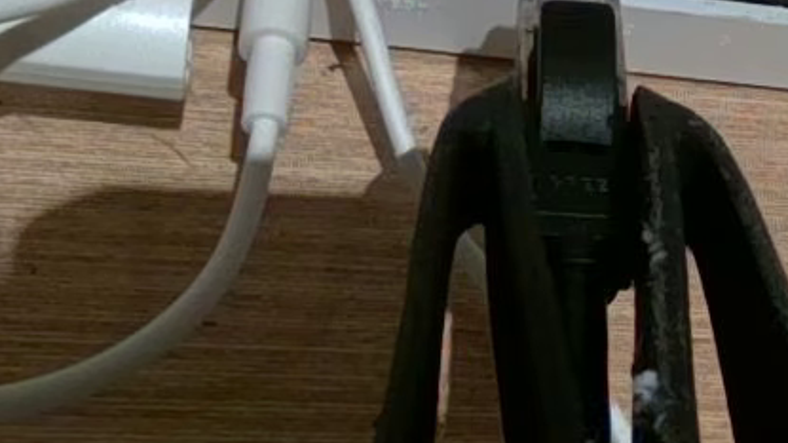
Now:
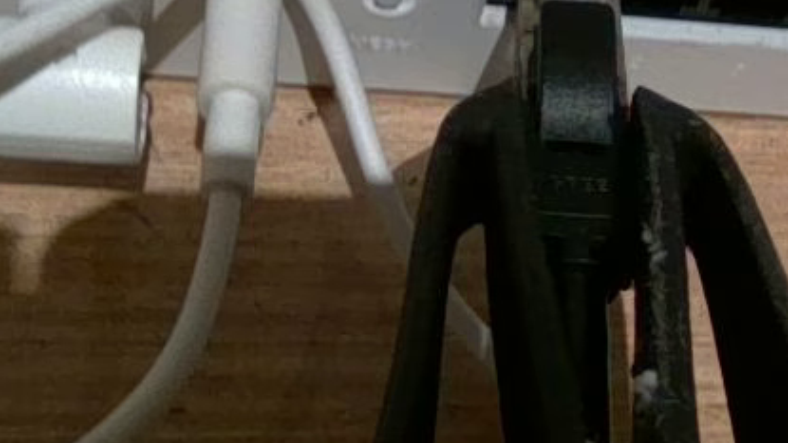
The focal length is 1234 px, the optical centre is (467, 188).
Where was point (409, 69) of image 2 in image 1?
[426, 27]
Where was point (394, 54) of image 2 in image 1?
[413, 13]
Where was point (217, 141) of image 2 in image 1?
[257, 80]
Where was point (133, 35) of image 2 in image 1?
out of view
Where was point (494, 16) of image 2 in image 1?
out of view
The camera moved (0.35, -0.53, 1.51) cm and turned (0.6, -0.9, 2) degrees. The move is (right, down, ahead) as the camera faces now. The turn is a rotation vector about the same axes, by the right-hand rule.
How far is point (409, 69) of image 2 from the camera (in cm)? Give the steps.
Same point in image 1: (426, 27)
Lens distortion: small
Without the rotation = (426, 27) rotated by (-0.6, 0.9, -2) degrees = (440, 41)
Shift in x = 440 − 409 = 31 px
Pixels from centre = 440 − 467 = -27 px
Depth = (focal length × move right − pixels from centre × move ahead) / shift = (1234 × 0.35 − (-27) × 1.51) / 31 = (431.9 − (-40.77)) / 31 = 472.67 / 31 = 15.2 cm
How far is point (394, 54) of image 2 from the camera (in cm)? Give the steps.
Same point in image 1: (413, 13)
Lens distortion: small
Without the rotation = (413, 13) rotated by (-0.6, 0.9, -2) degrees = (427, 28)
Shift in x = 427 − 394 = 33 px
Pixels from centre = 427 − 467 = -40 px
Depth = (focal length × move right − pixels from centre × move ahead) / shift = (1234 × 0.35 − (-40) × 1.51) / 33 = (431.9 − (-60.4)) / 33 = 492.3 / 33 = 14.9 cm
